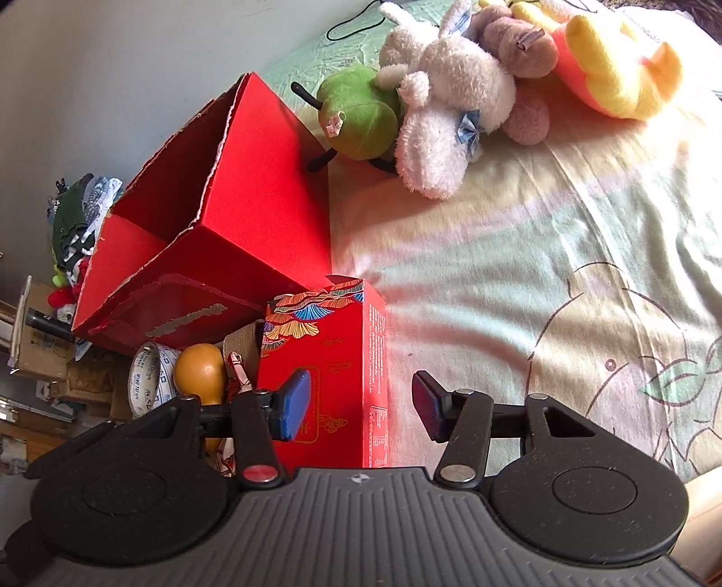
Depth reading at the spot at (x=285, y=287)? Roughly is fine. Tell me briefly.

About 245 millimeters from the camera.

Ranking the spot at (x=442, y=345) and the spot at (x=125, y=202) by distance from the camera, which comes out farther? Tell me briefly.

Farther: the spot at (x=125, y=202)

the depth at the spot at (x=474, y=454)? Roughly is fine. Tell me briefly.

That's 62 millimeters.

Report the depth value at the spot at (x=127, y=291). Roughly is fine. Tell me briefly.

About 214 millimeters from the camera.

